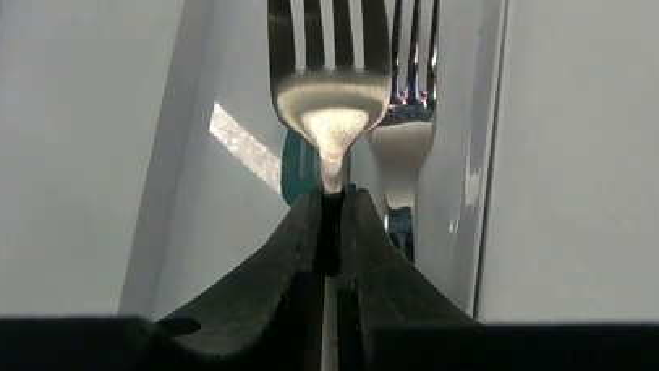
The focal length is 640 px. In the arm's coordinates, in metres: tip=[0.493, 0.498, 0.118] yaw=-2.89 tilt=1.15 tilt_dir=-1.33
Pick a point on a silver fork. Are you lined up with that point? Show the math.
Silver fork: at (400, 141)
Spot straight below the gripper: (343, 235)
Offset right in the image ≈ 0.019 m
Offset up in the image ≈ 0.030 m
Image right, in the arm's axes = (cos(yaw), sin(yaw)) = (cos(-2.89), sin(-2.89)) = (-0.969, -0.249)
Image up, in the arm's axes = (-sin(yaw), cos(yaw)) = (0.249, -0.969)
Move = offset right × image right + offset up × image up = 0.019 × (-0.969, -0.249) + 0.030 × (0.249, -0.969) = (-0.011, -0.034) m
Target = tip + move = (0.493, 0.498) + (-0.011, -0.034) = (0.482, 0.464) m
Distance to move = √((-0.011)² + (-0.034)²) = 0.036 m
Lined up (within 0.02 m)? 0.036 ≥ 0.02, so no
